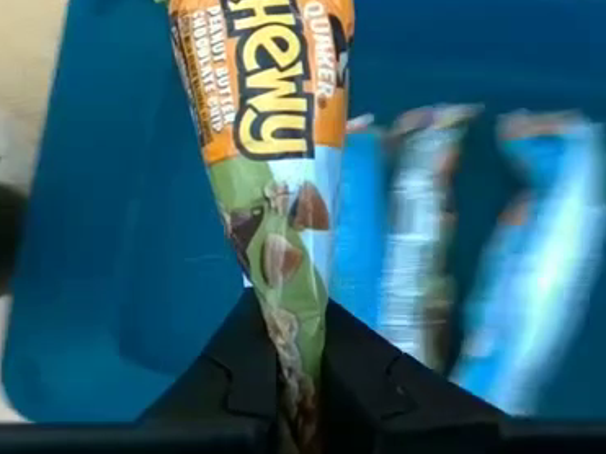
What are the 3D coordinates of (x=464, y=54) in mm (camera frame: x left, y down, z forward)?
(-62, -67, 213)

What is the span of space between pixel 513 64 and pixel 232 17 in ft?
0.539

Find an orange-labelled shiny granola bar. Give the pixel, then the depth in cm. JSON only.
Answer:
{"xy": [263, 92], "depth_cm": 8.0}

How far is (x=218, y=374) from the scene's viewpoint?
6.9 cm

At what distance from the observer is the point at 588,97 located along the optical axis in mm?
223

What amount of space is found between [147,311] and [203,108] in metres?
0.200

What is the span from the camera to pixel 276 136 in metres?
0.079

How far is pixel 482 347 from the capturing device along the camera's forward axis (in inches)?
7.92

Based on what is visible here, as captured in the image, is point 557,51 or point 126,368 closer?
point 557,51

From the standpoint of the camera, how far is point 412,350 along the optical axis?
7.99 inches

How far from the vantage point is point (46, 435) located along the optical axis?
0.034 m

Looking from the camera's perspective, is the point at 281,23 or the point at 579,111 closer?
the point at 281,23

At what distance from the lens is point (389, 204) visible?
208mm

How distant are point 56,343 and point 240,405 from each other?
0.196 m

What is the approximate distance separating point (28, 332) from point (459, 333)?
17.3 cm

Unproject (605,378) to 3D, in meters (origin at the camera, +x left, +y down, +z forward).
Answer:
(-0.113, 0.057, 0.219)

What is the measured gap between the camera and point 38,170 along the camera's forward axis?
0.200m

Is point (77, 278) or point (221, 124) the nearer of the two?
point (221, 124)
